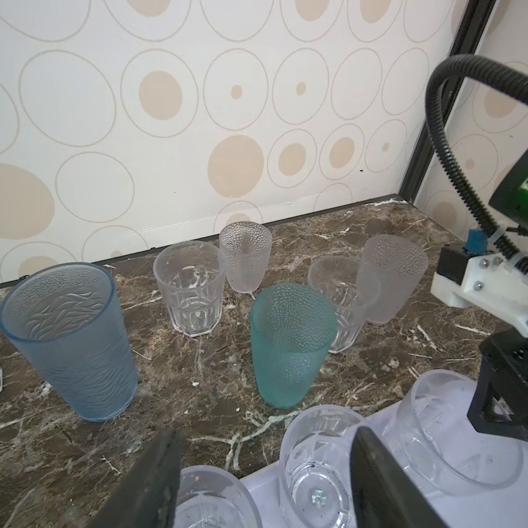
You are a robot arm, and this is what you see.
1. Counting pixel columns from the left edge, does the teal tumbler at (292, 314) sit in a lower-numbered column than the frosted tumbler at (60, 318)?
no
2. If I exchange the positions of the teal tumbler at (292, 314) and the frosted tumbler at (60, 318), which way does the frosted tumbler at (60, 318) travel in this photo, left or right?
right
